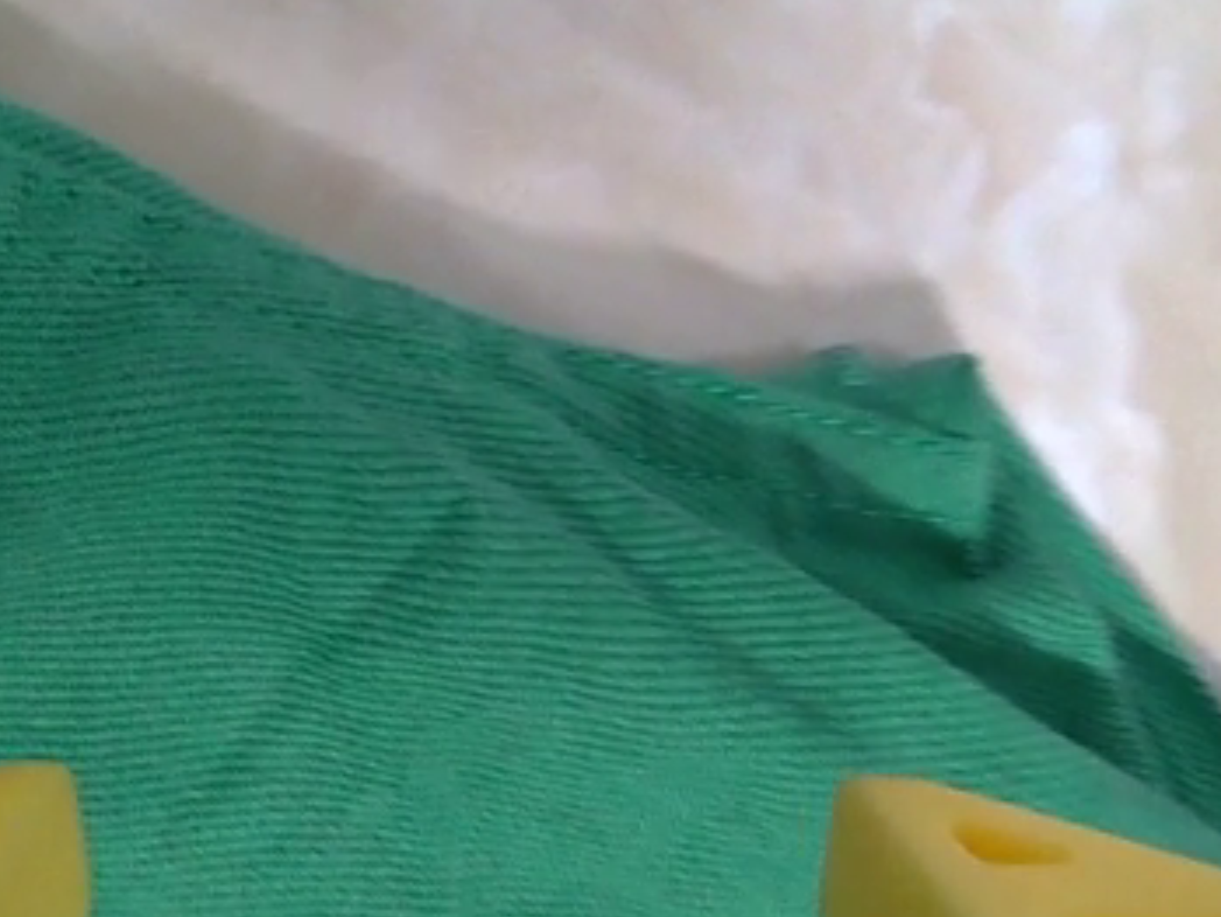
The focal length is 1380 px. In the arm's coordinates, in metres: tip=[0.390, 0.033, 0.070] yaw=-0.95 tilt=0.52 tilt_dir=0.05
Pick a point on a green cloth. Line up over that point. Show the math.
Green cloth: at (225, 537)
Where the gripper would land: (317, 667)
Offset right in the picture ~ -0.009 m
Offset up in the picture ~ 0.014 m
Picture right, in the arm's axes = (cos(yaw), sin(yaw)) = (cos(-0.95), sin(-0.95)) = (0.582, -0.813)
Picture up, in the arm's axes = (-sin(yaw), cos(yaw)) = (0.813, 0.582)
Move = offset right * picture right + offset up * picture up = -0.009 * (0.582, -0.813) + 0.014 * (0.813, 0.582) = (0.006, 0.015) m
Goal = tip + move = (0.390, 0.033) + (0.006, 0.015) = (0.396, 0.048) m
Distance to move = sqrt(0.006**2 + 0.015**2) = 0.016 m
Already lined up (within 0.02 m)? 0.016 < 0.02, so yes
